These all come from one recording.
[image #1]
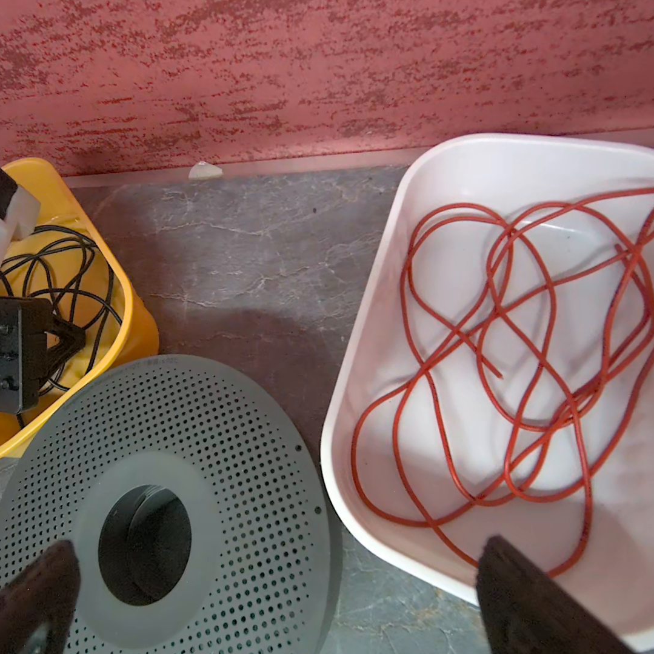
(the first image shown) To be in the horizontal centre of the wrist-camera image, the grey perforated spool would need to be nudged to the right.
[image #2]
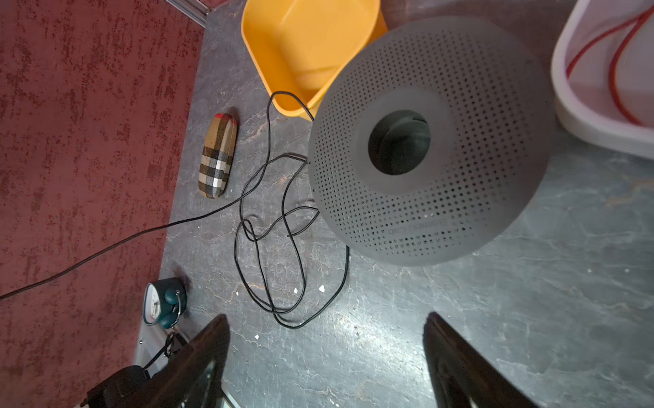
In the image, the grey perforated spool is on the right.
